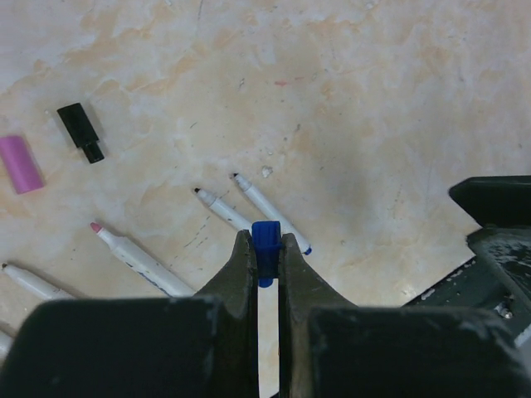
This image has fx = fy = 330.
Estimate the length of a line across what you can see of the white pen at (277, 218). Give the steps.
Actual span ≈ 8.5 cm
Edge pixels: (233, 174), (310, 251)
Apparent span = √((310 − 233)² + (251 − 174)²) = 109 px
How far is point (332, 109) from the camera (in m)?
0.262
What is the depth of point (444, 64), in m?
0.312
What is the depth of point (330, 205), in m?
0.264
